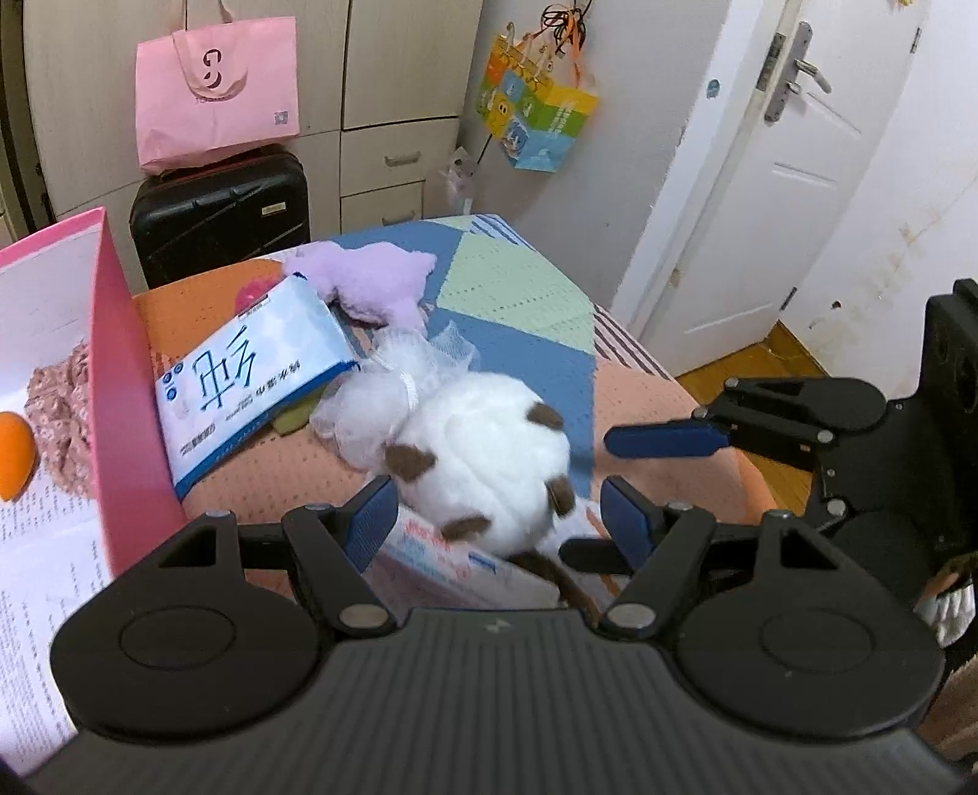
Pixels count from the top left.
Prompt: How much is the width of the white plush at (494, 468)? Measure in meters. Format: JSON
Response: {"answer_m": 0.075}

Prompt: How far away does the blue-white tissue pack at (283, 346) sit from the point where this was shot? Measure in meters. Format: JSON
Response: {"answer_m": 0.211}

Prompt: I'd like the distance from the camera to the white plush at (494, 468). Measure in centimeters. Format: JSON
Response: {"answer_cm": 17.3}

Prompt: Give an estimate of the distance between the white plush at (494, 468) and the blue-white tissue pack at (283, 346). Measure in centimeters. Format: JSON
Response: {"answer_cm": 12.2}

